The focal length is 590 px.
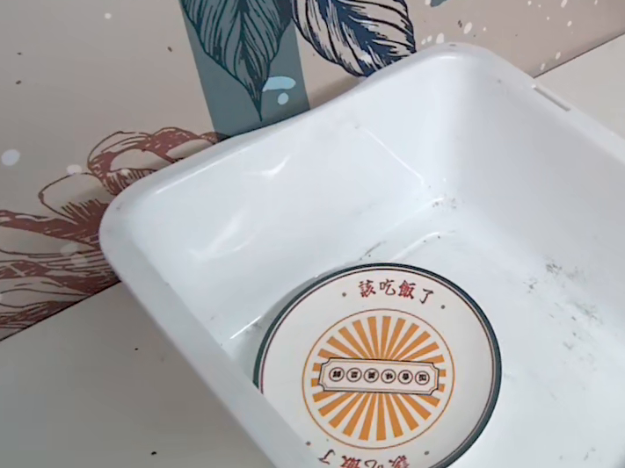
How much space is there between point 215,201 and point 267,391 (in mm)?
129

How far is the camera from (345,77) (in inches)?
22.91

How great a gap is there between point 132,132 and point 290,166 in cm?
12.8

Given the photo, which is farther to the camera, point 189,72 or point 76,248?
point 76,248

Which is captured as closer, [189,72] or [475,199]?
[189,72]

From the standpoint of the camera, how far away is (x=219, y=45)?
0.505 meters

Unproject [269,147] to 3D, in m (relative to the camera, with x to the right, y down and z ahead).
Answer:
(-0.023, -0.055, 0.437)

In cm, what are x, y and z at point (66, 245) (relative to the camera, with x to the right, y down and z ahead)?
(-17.0, 0.8, 53.6)

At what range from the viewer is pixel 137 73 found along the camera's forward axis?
1.602ft

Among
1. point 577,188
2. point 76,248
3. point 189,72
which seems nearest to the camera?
point 577,188

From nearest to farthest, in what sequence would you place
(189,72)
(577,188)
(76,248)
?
(577,188)
(189,72)
(76,248)

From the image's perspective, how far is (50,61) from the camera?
0.457 m

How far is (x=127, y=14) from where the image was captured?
0.460 metres

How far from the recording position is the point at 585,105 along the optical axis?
665mm

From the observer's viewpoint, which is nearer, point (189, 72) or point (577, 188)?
point (577, 188)

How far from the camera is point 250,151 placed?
1.418 feet

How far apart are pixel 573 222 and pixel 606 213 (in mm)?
39

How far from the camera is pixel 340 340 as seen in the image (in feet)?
1.571

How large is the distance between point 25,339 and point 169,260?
16.7 cm

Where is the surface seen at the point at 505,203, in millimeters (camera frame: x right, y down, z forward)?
(174, -27, 523)

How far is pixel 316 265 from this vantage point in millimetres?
520

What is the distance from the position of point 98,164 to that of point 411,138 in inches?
9.10

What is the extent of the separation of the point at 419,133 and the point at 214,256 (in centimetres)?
18.9
